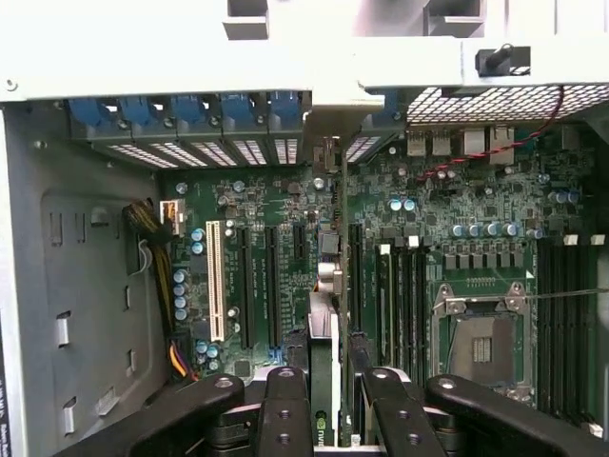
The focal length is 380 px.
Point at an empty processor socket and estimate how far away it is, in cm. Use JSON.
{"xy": [480, 339], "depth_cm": 28.2}
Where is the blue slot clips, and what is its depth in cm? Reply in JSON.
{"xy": [189, 109], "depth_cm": 15.4}
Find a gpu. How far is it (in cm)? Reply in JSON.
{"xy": [327, 315], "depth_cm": 14.3}
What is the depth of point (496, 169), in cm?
27.8
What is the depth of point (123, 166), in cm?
21.7
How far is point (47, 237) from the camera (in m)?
0.15
